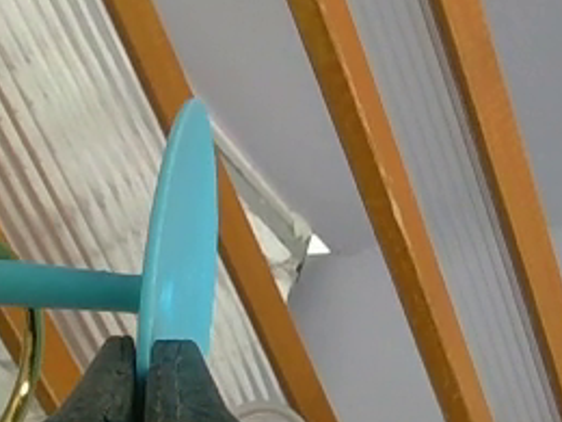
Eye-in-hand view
[INFO] depth gap the point at <197, 9> vs the point at <418, 76>: 291 millimetres
[INFO] the point at <206, 57> depth from viewpoint: 607 millimetres
[INFO] closer to camera (the point at <163, 48> vs the point at <130, 288>): the point at <130, 288>
[INFO] the point at <113, 247> camera depth: 548 millimetres
[INFO] the point at <215, 18> z-depth: 575 millimetres
[INFO] measured distance the point at <163, 48> to the point at <130, 288>: 236 millimetres
